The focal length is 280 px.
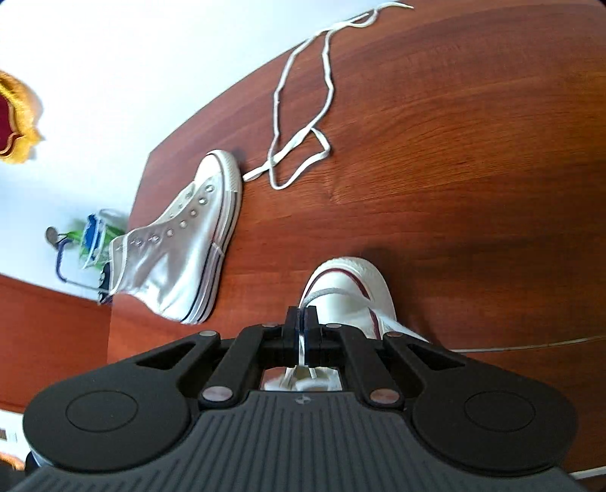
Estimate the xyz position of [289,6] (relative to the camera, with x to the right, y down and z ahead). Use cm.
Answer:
(-1.8, -39.4, 34.2)

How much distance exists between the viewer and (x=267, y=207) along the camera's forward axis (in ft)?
1.105

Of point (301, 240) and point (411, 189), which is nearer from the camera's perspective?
point (411, 189)

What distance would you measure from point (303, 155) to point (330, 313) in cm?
21.2

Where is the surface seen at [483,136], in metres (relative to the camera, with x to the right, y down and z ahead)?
(0.159, -0.094, 0.195)

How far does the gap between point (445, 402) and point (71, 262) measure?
7.013 ft

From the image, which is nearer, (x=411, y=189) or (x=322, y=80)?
(x=411, y=189)

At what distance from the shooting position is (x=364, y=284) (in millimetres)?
185

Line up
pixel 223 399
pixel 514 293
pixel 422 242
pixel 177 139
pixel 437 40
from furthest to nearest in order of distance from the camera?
1. pixel 177 139
2. pixel 437 40
3. pixel 422 242
4. pixel 514 293
5. pixel 223 399

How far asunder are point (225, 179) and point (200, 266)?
0.398 ft

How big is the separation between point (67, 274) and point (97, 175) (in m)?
1.031

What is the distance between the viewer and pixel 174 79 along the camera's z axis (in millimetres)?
506

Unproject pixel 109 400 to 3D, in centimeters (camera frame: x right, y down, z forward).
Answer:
(-4.1, 3.3, 4.3)

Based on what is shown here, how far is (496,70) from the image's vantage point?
19.2cm

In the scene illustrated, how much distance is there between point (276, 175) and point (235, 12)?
0.324 metres

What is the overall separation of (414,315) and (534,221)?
0.398 ft

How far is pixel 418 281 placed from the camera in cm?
20.6

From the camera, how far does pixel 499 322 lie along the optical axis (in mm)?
158

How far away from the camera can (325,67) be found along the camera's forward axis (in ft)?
1.129

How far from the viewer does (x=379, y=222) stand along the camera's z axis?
241 millimetres

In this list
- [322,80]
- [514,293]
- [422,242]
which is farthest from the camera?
[322,80]

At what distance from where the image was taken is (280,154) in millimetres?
340

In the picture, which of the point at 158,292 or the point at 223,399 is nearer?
the point at 223,399
